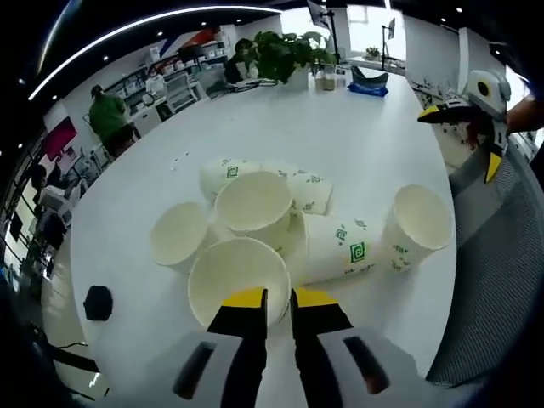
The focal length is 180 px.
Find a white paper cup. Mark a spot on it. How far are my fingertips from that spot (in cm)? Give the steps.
Where the fingertips would meet: pixel (272, 273), depth ~ 12.4 cm
White paper cup: pixel (219, 172), depth ~ 23.8 cm
Forward = object depth - fingertip depth = 23.8 - 12.4 = 11.4 cm
Right of the fingertips ~ -7.6 cm
Down from the fingertips ~ -9.4 cm
Total distance = sqrt(forward**2 + right**2 + down**2) = sqrt(11.4**2 + (-7.6)**2 + (-9.4)**2) = 16.6 cm
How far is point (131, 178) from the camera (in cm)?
43.0
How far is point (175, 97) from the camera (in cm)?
210.9
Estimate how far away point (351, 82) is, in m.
0.621
